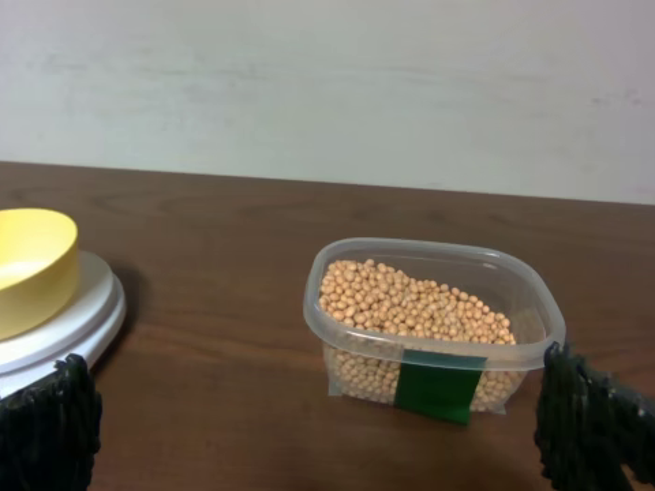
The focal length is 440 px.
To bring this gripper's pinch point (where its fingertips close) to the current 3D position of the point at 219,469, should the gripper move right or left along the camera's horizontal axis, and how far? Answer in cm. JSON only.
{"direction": "left", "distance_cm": 5.9}

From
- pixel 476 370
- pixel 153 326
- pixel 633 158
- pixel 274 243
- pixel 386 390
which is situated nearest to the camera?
pixel 476 370

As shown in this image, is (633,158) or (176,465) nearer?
(176,465)

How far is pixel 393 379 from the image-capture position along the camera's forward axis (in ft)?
0.887

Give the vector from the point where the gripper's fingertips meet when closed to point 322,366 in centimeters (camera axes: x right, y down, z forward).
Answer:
(0.0, 5.3, 22.8)

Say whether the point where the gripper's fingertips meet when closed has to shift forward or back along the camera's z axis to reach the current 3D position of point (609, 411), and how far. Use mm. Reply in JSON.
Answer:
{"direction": "back", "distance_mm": 22}

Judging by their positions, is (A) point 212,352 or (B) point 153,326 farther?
(B) point 153,326

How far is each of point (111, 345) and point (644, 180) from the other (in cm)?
64.4

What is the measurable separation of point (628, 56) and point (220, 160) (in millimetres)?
507

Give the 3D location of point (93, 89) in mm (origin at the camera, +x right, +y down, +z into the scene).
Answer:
(-311, -207, 571)

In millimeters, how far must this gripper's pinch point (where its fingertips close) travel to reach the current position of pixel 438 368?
177

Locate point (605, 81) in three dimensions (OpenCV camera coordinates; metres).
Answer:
(0.322, -0.191, 0.522)

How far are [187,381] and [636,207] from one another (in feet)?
1.866

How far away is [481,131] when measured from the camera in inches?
22.09

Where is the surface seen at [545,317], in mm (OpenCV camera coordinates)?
(132, 44, 273)

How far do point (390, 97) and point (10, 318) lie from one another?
45.5 centimetres

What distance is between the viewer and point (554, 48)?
50.8 centimetres

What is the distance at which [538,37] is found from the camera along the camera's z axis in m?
0.503

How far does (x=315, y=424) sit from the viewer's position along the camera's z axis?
0.280m

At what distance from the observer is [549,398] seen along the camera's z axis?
0.088 meters

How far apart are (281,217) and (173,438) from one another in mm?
298

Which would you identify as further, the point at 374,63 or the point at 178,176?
the point at 178,176

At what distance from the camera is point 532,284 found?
307 millimetres

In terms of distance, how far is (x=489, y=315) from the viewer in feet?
0.982

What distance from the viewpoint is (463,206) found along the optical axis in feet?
1.832

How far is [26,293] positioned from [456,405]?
10.74 inches

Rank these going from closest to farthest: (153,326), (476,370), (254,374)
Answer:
(476,370) < (254,374) < (153,326)
